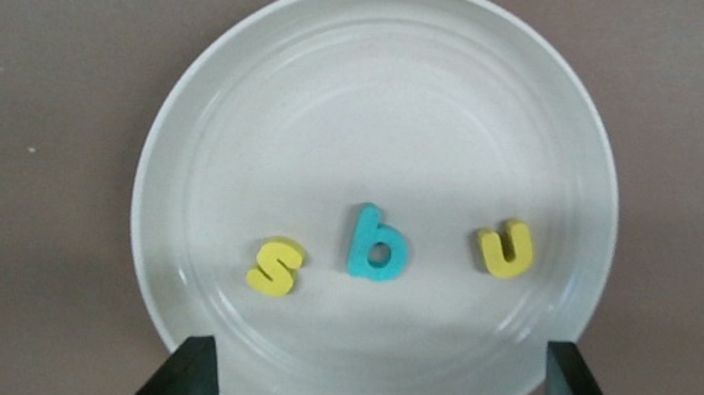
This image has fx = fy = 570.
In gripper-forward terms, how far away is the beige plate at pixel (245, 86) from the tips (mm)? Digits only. 73
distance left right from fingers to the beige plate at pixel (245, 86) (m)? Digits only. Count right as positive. -0.060
